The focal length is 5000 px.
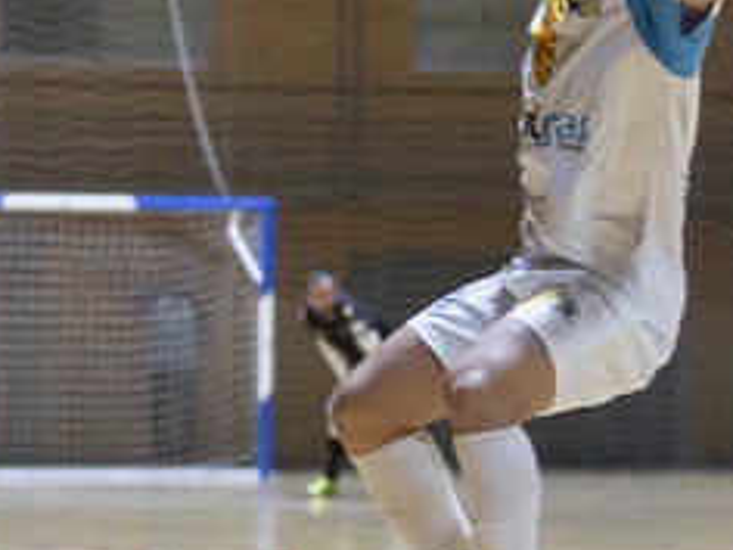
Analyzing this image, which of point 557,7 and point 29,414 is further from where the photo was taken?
point 29,414

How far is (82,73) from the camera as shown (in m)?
41.1

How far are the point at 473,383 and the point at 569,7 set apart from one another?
100 cm

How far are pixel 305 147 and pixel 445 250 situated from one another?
178cm

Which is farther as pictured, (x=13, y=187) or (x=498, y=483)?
(x=13, y=187)

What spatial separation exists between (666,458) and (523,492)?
3303 centimetres

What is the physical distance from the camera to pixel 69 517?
28438 mm

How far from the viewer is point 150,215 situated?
41.1m

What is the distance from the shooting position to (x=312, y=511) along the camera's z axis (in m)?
30.3

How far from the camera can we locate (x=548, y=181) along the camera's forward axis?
1087 centimetres

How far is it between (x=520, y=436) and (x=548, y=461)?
33146mm

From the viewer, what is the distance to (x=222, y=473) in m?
38.5

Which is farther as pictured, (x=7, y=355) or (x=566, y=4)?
(x=7, y=355)

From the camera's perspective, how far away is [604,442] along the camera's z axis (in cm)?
4351

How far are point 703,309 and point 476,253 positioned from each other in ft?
6.65

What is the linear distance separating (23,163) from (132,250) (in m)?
1.14

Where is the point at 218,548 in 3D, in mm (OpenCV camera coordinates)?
(-692, 1282, 23452)

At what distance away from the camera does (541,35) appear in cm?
1096

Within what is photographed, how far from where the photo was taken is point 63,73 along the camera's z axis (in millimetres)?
41125

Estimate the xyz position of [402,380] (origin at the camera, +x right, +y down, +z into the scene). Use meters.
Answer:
(0.08, 0.23, 10.76)

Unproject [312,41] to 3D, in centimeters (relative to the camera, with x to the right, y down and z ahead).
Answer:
(-46, -199, 4271)
